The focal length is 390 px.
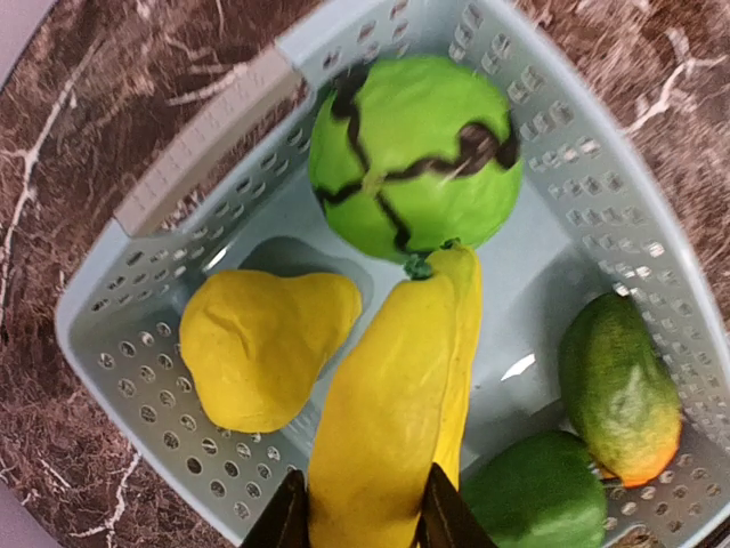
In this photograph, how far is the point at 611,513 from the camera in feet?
0.554

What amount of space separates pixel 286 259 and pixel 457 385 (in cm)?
12.6

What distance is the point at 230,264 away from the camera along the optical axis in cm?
20.3

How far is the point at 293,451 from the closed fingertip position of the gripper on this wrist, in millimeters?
129

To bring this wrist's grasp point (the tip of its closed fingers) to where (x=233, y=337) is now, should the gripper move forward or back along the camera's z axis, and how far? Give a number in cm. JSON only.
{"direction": "forward", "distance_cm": 5.0}

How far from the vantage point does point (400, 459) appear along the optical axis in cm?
7.3

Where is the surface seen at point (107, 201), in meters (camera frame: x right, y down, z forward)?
(-0.154, -0.046, 0.208)

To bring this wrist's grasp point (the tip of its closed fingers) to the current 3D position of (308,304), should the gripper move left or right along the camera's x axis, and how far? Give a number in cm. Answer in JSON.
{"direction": "left", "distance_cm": 2.3}

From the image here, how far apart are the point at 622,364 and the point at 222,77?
9.74 inches

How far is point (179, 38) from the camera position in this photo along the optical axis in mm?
188

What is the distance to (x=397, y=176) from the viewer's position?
4.33 inches

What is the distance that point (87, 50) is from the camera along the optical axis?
19.5 cm

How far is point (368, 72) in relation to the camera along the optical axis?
11.7cm

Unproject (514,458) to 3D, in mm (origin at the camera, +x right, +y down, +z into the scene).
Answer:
(83, 95, 177)

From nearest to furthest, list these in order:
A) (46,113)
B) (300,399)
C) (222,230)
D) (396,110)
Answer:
(396,110), (300,399), (222,230), (46,113)

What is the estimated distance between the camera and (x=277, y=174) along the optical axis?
0.175 m

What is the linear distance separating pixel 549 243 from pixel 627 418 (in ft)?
0.313

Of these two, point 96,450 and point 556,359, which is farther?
point 96,450

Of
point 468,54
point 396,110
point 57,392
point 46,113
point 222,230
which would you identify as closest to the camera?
point 396,110

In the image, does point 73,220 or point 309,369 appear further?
point 73,220

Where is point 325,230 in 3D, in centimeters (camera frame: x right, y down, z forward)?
(-1.5, -2.3, 19.5)

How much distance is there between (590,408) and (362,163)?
0.146 metres

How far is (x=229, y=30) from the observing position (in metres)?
0.185

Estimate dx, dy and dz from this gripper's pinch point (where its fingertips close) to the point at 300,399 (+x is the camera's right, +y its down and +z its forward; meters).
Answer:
(-0.026, -0.001, 0.068)

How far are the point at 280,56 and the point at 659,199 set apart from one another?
5.05 inches

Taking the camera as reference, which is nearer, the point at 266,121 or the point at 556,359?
the point at 266,121

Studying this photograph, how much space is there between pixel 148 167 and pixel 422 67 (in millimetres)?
168
